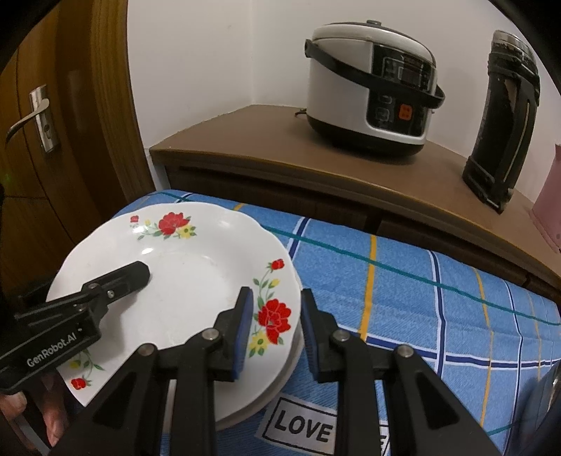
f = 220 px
### Does the surface at (398, 289) or the brown wooden sideboard at (267, 154) sit farther from the camera?
A. the brown wooden sideboard at (267, 154)
B. the surface at (398, 289)
A.

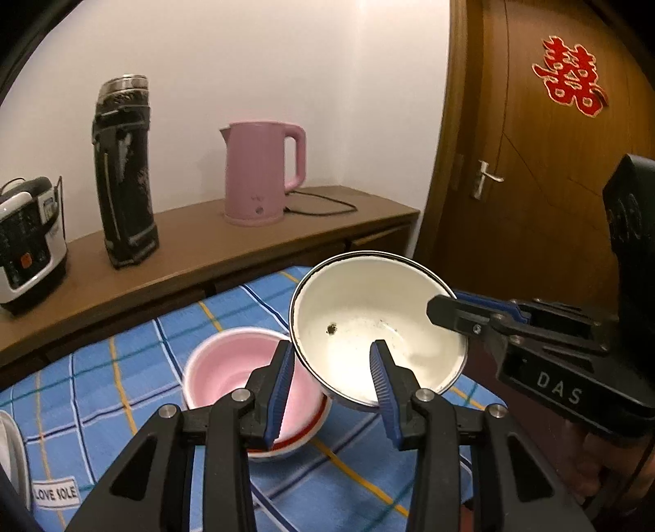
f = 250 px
### Does the pink bowl at (229, 368) or the surface at (396, 372) sit farther from the camera?
A. the surface at (396, 372)
B. the pink bowl at (229, 368)
B.

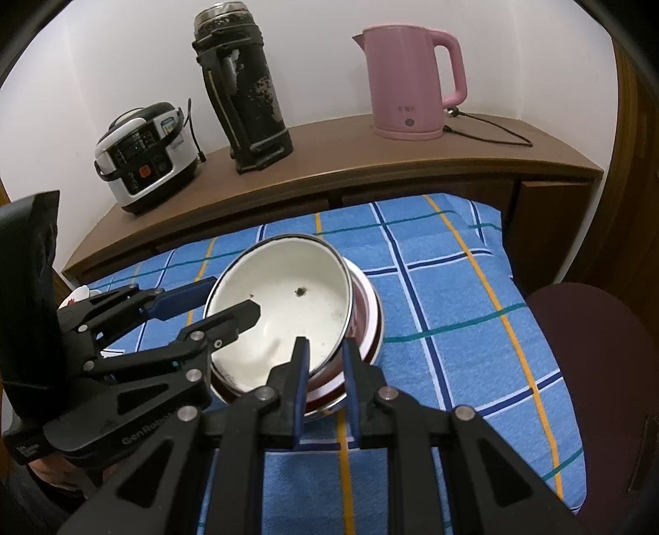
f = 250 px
### Does the surface at (281, 489) or the surface at (478, 383) sit farther from the camera?
A. the surface at (478, 383)
B. the surface at (281, 489)
A.

